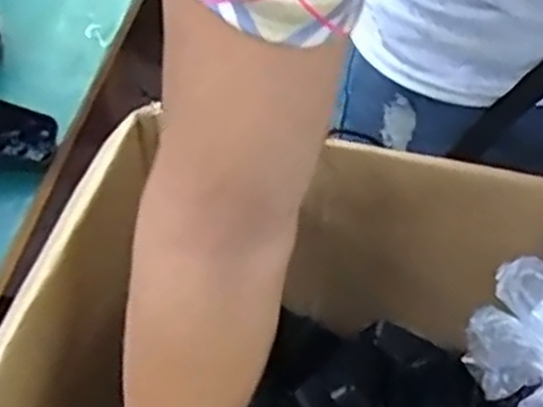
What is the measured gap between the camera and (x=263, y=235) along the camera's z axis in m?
0.377

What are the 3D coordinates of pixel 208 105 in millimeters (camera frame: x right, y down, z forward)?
(-25, -40, 327)

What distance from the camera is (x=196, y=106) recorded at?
13.04 inches

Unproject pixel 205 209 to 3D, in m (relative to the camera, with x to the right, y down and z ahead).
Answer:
(-0.029, 0.003, 0.357)

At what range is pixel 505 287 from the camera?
45.7 cm

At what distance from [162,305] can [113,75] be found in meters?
0.317

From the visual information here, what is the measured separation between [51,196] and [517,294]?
0.327 m

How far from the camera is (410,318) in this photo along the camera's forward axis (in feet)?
2.154

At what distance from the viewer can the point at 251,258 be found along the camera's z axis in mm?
383

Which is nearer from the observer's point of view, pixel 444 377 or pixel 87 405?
pixel 87 405

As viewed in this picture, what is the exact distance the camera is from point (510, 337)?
0.448 meters

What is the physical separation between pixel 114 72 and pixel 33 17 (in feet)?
0.309

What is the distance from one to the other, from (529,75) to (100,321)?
331 millimetres

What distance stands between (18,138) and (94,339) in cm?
15.8

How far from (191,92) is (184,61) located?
0.50 inches

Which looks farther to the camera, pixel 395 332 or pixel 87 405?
pixel 395 332

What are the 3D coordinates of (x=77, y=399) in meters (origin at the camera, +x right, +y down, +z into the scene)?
(-0.125, 0.126, 0.535)

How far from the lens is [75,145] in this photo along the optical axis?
1.969 feet

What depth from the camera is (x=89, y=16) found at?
68.1cm

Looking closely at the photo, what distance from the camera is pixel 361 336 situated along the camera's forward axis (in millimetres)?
675
